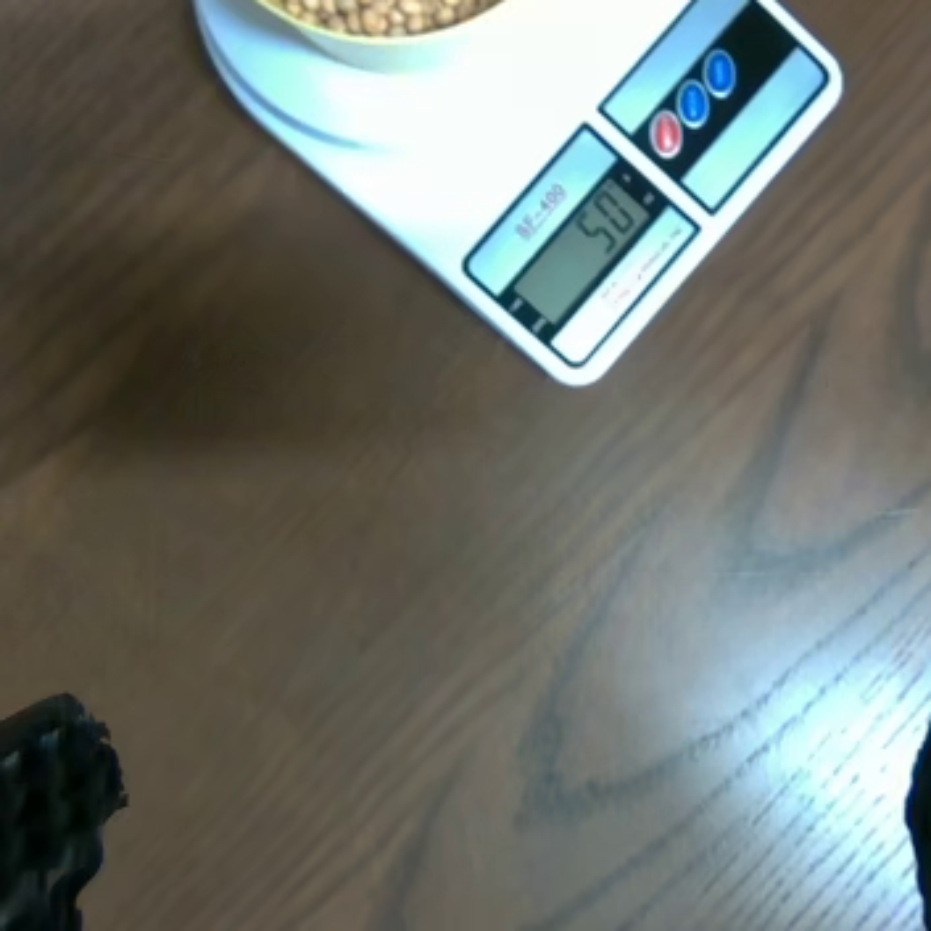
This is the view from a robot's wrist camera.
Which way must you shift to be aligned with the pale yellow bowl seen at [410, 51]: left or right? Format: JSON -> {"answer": "left"}
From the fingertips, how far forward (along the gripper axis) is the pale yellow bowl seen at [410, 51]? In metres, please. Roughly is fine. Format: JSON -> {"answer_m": 0.21}
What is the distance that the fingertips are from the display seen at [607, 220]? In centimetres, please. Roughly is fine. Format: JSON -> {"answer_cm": 24}
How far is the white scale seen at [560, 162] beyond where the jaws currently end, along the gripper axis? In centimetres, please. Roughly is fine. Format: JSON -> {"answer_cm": 24}
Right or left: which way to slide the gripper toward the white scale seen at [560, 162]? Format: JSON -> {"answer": "right"}
